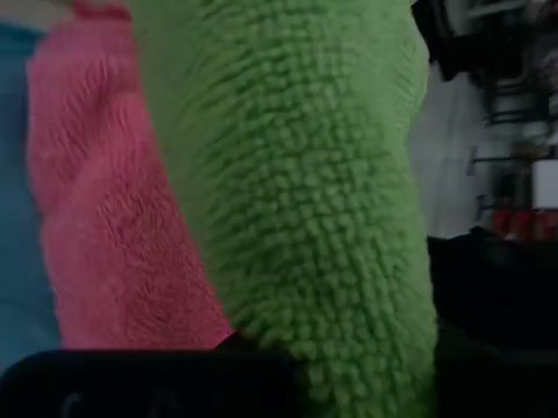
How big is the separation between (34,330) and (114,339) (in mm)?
33

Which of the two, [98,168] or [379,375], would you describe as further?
[98,168]

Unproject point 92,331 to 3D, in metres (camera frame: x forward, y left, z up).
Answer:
(0.131, 0.064, -0.042)

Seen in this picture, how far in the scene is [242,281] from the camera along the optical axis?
0.07 meters

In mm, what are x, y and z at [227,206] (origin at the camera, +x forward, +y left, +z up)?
(67, 9, 1)

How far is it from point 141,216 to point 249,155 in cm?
7.7

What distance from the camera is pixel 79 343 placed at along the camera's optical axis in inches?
5.21

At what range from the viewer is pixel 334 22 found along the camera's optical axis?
66 mm

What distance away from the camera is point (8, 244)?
13.6 centimetres

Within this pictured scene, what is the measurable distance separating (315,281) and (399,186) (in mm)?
22

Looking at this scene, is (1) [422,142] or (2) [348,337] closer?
(2) [348,337]

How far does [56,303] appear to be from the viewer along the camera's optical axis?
13.9cm

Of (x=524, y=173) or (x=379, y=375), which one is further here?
(x=524, y=173)

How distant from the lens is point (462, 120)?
4502 mm

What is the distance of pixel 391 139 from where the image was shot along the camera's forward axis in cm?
6.7

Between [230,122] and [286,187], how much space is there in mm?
15

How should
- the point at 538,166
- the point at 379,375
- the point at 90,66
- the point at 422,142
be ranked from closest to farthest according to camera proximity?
the point at 379,375
the point at 90,66
the point at 422,142
the point at 538,166

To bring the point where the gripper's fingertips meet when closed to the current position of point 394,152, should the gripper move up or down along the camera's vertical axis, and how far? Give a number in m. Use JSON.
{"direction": "up", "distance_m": 0.030}

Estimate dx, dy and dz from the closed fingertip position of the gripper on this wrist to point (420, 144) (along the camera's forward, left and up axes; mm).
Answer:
(3283, -1285, 613)

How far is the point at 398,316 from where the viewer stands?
0.06 meters

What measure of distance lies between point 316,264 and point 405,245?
0.052ft

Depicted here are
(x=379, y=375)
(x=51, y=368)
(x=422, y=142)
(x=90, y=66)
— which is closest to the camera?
(x=51, y=368)

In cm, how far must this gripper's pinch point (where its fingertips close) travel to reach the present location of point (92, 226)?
8.2

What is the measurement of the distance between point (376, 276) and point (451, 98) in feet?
15.28

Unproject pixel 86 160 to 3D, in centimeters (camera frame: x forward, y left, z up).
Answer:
(13.0, 6.5, 1.6)

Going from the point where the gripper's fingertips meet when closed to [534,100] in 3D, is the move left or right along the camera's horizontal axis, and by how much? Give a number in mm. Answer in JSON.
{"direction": "right", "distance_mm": 3515}

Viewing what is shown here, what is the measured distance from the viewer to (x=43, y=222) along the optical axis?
0.14 m
